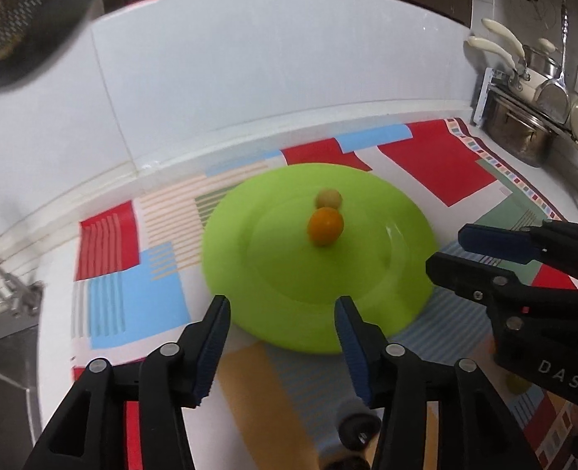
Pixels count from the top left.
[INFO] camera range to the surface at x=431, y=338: 17.4 centimeters
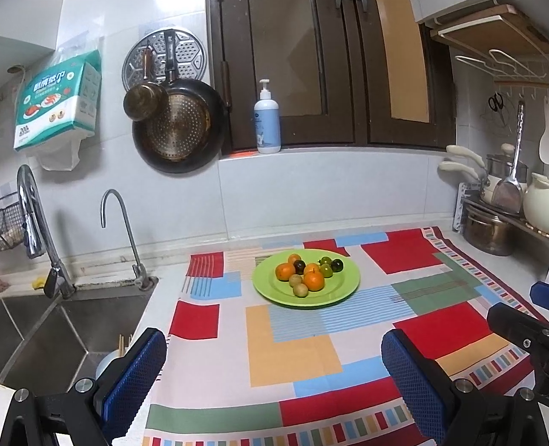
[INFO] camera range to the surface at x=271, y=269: 56.2 centimeters
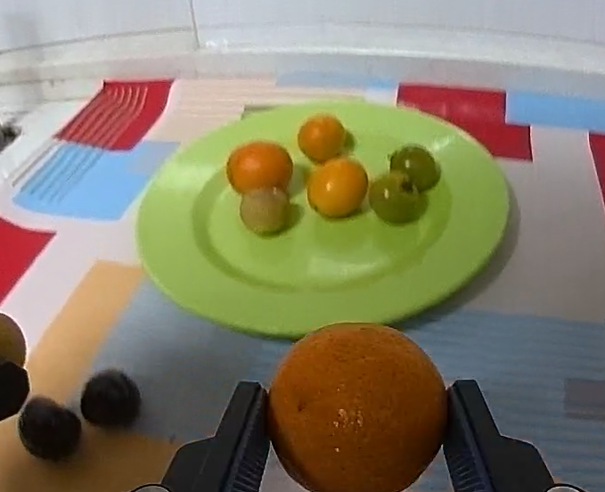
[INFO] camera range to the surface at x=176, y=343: 27.0 centimeters
